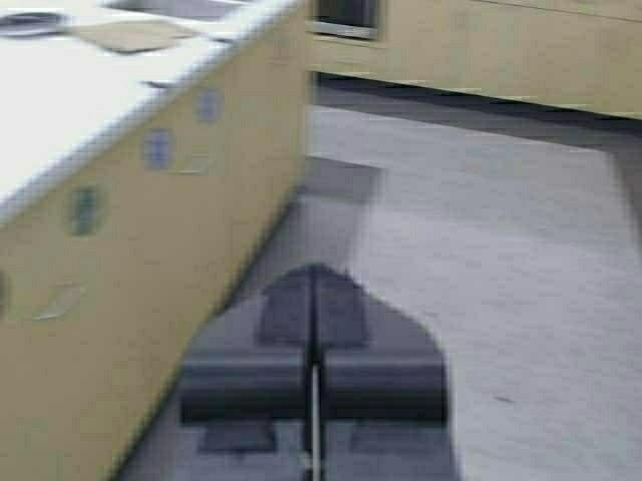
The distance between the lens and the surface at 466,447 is one hundred sixty-six centimetres.
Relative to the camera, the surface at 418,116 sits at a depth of three hundred forty-six centimetres.
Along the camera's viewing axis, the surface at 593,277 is two hundred thirty-two centimetres out.
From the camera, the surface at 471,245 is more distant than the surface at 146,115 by one hundred twenty-five centimetres.
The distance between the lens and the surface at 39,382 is one hundred five centimetres.
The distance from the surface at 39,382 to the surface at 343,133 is two hundred thirty-seven centimetres.
